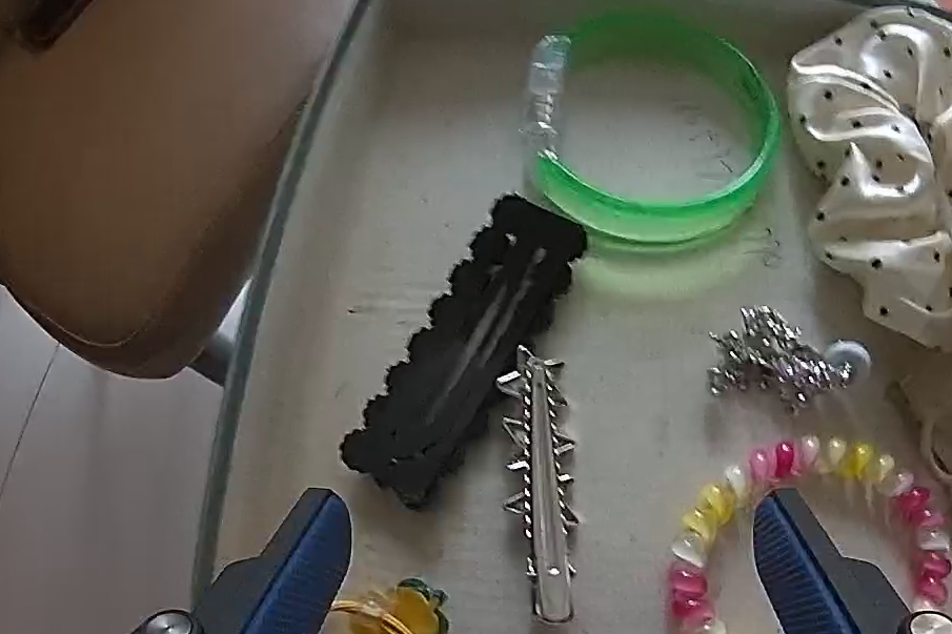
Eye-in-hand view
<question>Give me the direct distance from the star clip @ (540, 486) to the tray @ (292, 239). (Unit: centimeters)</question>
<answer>Just about 8.5 cm.</answer>
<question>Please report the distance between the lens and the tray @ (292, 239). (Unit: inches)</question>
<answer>The tray @ (292, 239) sits about 6.0 in away.</answer>
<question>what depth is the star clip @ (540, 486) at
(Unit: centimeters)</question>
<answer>14.7 cm or so.</answer>
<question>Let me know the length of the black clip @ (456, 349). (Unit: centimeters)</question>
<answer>It comes to about 8.0 cm.</answer>
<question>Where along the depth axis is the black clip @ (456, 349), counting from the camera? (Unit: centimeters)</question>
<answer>Roughly 15.9 cm.</answer>
